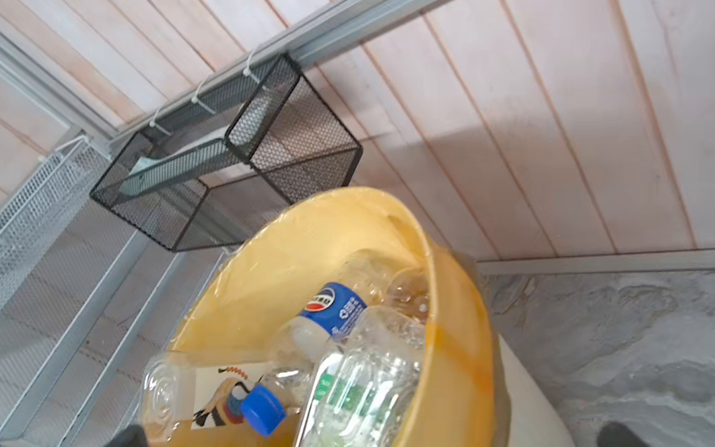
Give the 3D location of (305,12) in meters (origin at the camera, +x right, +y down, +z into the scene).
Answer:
(-0.051, -0.196, 0.435)

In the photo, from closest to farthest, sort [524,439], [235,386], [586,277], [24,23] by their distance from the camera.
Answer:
[524,439] < [235,386] < [586,277] < [24,23]

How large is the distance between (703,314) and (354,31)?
411 mm

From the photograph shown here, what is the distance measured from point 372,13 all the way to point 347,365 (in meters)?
0.26

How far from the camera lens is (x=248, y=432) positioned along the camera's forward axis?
38.3cm

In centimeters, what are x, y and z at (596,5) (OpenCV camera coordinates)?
(18.5, -15.8, 33.2)

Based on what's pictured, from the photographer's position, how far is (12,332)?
2.103ft

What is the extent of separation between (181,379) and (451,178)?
1.186 feet

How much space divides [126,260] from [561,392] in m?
0.59

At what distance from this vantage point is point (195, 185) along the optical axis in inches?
27.11

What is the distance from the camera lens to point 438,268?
0.848 feet

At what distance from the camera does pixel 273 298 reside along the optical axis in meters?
0.44

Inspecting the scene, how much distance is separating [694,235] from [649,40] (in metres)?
0.23

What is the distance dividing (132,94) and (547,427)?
0.64 metres

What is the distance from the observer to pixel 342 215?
0.39 metres

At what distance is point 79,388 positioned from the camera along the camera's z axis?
0.66 metres

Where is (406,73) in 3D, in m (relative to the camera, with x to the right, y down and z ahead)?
(0.051, -0.146, 0.454)

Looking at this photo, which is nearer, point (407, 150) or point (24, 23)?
point (407, 150)

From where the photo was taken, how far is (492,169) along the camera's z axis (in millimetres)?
513

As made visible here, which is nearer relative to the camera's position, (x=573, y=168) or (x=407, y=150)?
(x=573, y=168)

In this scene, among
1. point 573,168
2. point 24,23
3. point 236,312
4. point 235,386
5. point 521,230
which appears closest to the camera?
point 235,386

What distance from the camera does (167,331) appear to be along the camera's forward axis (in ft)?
2.53

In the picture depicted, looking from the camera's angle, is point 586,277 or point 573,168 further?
point 586,277
